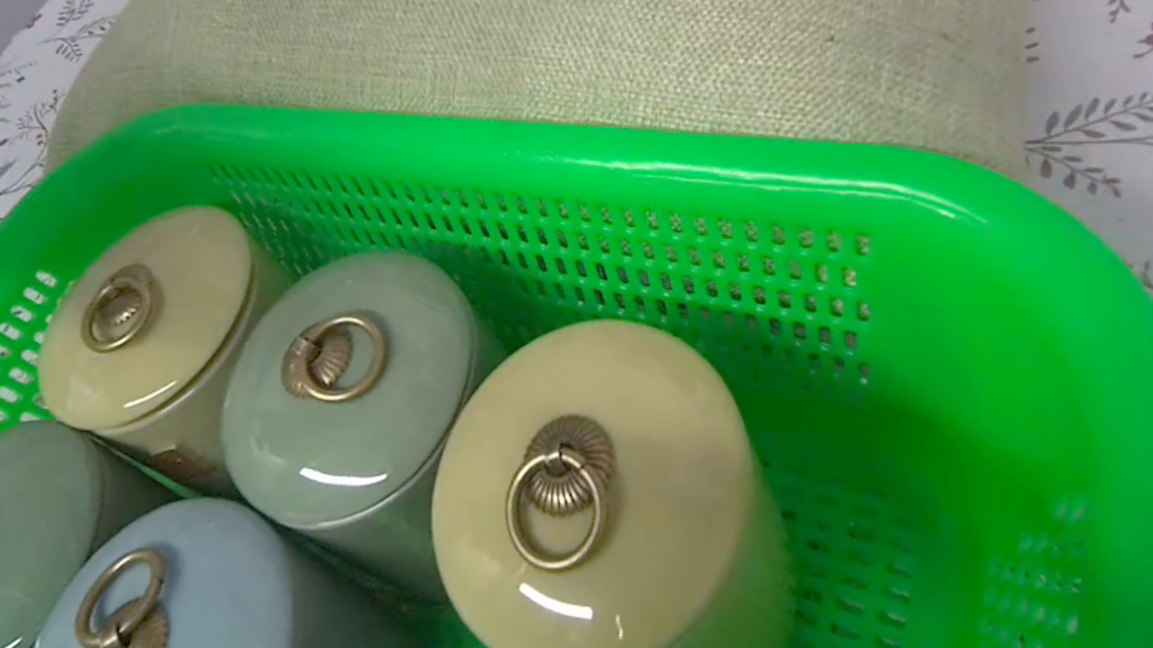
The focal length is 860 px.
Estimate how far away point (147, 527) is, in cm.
23.2
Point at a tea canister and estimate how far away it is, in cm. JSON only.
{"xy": [156, 311], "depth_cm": 27.8}
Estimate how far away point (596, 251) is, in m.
0.267
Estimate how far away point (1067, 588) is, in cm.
16.9
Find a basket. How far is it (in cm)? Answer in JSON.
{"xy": [941, 348], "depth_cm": 22.8}
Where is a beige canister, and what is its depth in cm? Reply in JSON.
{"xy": [609, 524], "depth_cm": 18.4}
